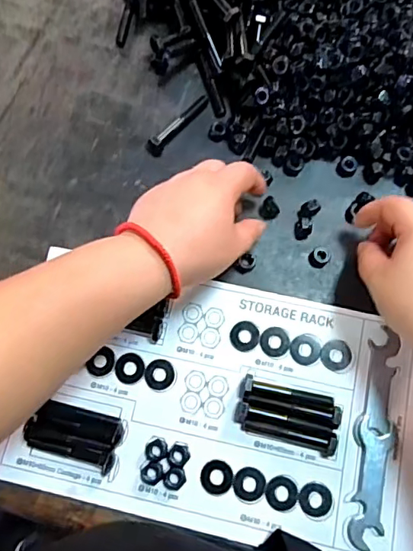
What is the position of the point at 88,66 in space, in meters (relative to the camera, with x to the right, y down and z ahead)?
(-0.116, -0.206, 0.499)

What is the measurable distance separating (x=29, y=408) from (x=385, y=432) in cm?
26.6

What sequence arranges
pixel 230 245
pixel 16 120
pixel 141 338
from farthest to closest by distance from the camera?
pixel 16 120, pixel 141 338, pixel 230 245

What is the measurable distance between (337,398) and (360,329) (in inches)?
2.35

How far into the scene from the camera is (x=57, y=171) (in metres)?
0.47

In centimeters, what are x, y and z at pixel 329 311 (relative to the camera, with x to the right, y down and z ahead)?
(10.2, 3.0, 43.3)

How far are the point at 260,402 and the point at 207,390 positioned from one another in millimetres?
44

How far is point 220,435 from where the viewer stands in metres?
0.41

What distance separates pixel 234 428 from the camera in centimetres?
40.8

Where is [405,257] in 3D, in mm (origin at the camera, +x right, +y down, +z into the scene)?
(136, -12, 357)

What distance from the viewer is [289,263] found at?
0.45 m

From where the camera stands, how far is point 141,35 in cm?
50.2

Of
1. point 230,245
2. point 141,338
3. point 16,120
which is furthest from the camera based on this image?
point 16,120

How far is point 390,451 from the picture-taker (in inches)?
15.89

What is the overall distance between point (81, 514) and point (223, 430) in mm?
126

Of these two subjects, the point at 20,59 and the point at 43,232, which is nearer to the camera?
the point at 43,232

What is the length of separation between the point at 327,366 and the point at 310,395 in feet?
0.09

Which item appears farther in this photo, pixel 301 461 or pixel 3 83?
pixel 3 83

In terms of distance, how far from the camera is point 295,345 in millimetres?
425

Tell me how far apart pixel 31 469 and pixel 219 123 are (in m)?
0.33

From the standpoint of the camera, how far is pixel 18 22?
20.20 inches

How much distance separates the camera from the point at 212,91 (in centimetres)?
48.4

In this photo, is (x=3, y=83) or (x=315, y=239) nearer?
(x=315, y=239)
